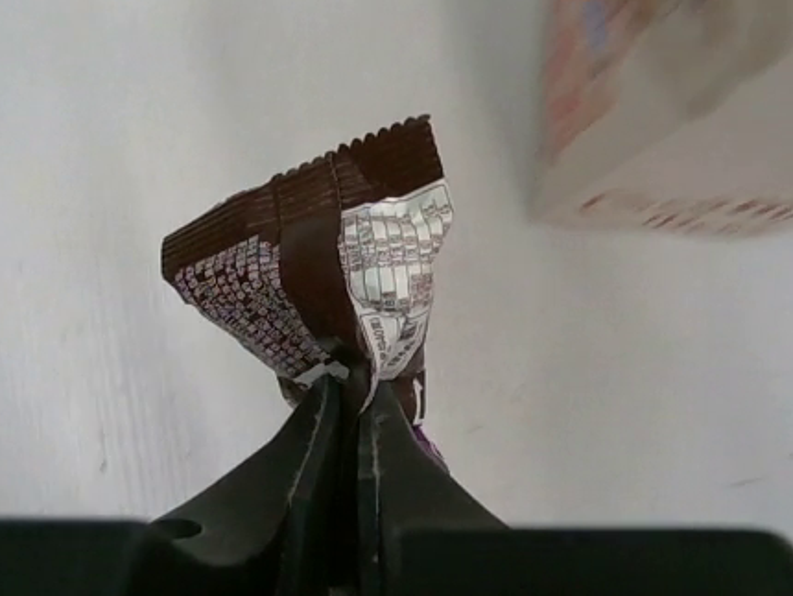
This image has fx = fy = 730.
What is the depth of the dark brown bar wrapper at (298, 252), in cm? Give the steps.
Physical span ≈ 5.2 cm
Opposite edges: (173, 234), (431, 271)
Span in pixels = √((431 − 173)² + (271 − 234)²) = 261 px
Depth = focal length × physical span / span in pixels = 730 × 5.2 / 261 = 14.5 cm
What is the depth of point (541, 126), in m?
0.314
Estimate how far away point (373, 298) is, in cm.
13.3
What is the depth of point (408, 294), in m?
0.135
